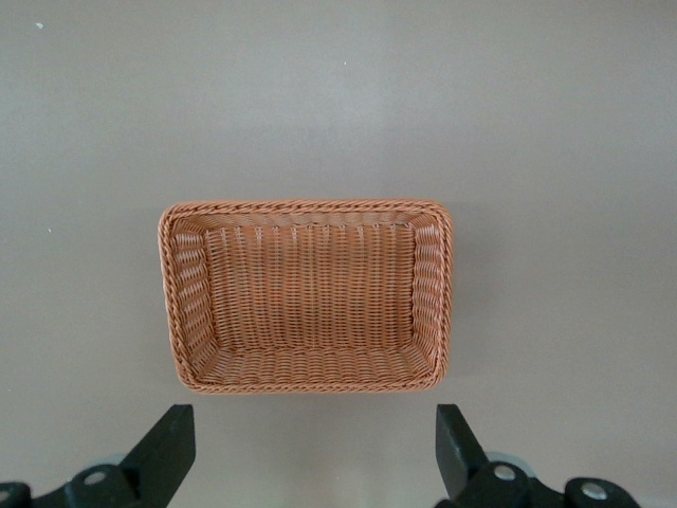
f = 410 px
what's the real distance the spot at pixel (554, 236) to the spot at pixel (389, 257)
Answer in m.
0.221 m
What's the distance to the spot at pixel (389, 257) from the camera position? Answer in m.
0.540 m
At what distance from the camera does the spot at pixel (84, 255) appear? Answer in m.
0.537 m
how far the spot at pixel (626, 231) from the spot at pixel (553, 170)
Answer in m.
0.133 m
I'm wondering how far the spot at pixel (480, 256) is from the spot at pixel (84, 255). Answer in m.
0.526 m
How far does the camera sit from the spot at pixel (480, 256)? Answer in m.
0.545 m
